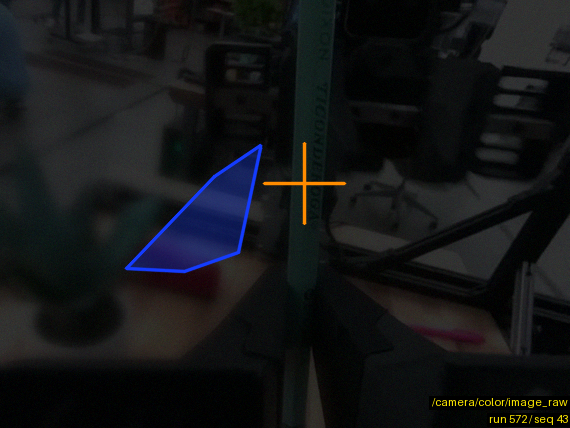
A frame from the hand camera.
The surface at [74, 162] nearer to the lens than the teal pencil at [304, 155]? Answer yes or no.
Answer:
No.
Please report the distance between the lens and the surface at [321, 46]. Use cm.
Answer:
7.9
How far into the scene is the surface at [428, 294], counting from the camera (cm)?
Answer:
68.8
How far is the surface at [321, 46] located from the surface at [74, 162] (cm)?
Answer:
301.0
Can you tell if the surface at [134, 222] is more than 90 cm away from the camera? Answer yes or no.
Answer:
No.
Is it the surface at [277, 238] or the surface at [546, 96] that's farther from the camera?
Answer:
surface at [277, 238]
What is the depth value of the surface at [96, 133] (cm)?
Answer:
317.3
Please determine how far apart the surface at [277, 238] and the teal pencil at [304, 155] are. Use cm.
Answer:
59.7
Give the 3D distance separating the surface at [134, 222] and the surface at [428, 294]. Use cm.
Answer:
53.1
